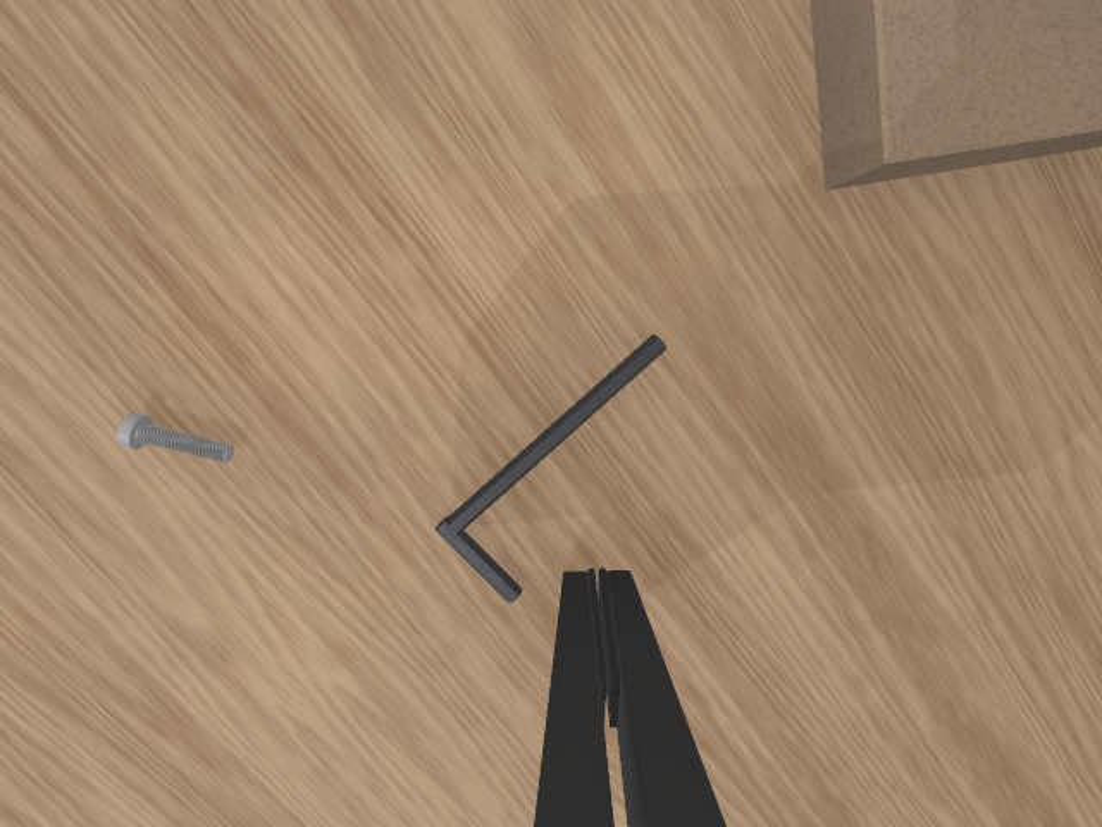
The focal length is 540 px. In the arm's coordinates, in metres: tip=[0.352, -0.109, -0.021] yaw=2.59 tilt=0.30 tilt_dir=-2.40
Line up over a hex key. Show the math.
Hex key: at (531, 459)
Spot straight below the gripper: (594, 585)
Offset right in the image ≈ -0.015 m
Offset up in the image ≈ 0.034 m
Image right, in the arm's axes = (cos(yaw), sin(yaw)) = (cos(2.59), sin(2.59)) = (-0.852, 0.524)
Image up, in the arm's axes = (-sin(yaw), cos(yaw)) = (-0.524, -0.852)
Move = offset right * image right + offset up * image up = -0.015 * (-0.852, 0.524) + 0.034 * (-0.524, -0.852) = (-0.005, -0.037) m
Target = tip + move = (0.352, -0.109) + (-0.005, -0.037) = (0.347, -0.146) m
Distance to move = sqrt((-0.005)^2 + (-0.037)^2) = 0.037 m
Already lined up (within 0.02 m)? 0.037 >= 0.02, so no
